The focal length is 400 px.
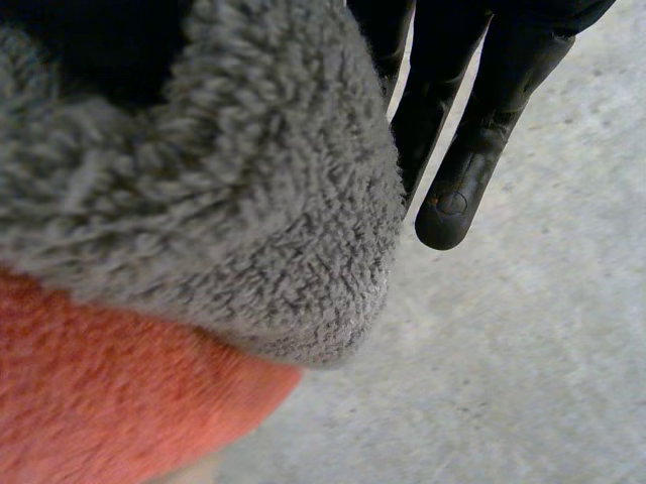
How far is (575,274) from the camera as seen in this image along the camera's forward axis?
53.4 cm

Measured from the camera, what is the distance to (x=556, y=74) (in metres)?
0.511

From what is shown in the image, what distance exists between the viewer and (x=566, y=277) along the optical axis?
53.4cm

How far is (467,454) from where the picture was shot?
54.7cm

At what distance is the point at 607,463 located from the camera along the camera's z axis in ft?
1.839

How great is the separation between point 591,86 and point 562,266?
0.240 metres

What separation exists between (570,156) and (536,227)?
0.339 ft

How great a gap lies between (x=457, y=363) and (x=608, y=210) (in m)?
0.289

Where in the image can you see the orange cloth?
[102,394]

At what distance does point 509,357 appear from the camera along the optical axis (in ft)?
1.766

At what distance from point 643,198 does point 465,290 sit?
273 mm

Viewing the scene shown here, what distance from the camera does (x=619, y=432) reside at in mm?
558

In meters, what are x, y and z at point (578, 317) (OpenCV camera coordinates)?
(0.355, 0.107, 0.540)

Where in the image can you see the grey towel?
(203, 202)

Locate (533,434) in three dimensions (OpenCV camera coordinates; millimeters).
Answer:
(299, 273, 550)

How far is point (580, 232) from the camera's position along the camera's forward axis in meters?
0.530
